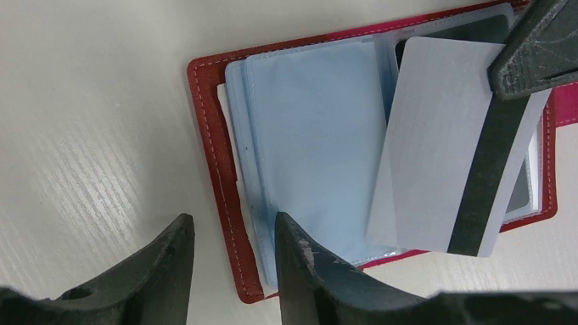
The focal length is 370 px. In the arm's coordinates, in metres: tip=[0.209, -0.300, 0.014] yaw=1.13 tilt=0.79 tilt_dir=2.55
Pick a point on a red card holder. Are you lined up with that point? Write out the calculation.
Red card holder: pixel (570, 98)
Going straight down, the gripper lands at: (232, 221)
Offset right in the image ≈ 0.160 m
Offset up in the image ≈ 0.051 m
Image right, in the arm's axes = (cos(yaw), sin(yaw)) = (cos(1.13), sin(1.13)) = (0.427, 0.904)
Image up, in the arm's axes = (-sin(yaw), cos(yaw)) = (-0.904, 0.427)
Move = offset right × image right + offset up × image up = 0.160 × (0.427, 0.904) + 0.051 × (-0.904, 0.427) = (0.022, 0.166) m
Goal = tip + move = (0.209, -0.300) + (0.022, 0.166) = (0.231, -0.134) m
Length of the move = √(0.022² + 0.166²) = 0.167 m
Lined up (within 0.02 m)? 0.167 ≥ 0.02, so no
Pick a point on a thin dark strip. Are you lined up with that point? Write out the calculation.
Thin dark strip: pixel (506, 111)
Going straight down, the gripper lands at: (232, 221)
Offset right in the image ≈ 0.100 m
Offset up in the image ≈ 0.043 m
Image right, in the arm's axes = (cos(yaw), sin(yaw)) = (cos(1.13), sin(1.13)) = (0.427, 0.904)
Image up, in the arm's axes = (-sin(yaw), cos(yaw)) = (-0.904, 0.427)
Move = offset right × image right + offset up × image up = 0.100 × (0.427, 0.904) + 0.043 × (-0.904, 0.427) = (0.004, 0.109) m
Goal = tip + move = (0.209, -0.300) + (0.004, 0.109) = (0.213, -0.191) m
Length of the move = √(0.004² + 0.109²) = 0.109 m
Lined up (within 0.02 m)? 0.109 ≥ 0.02, so no
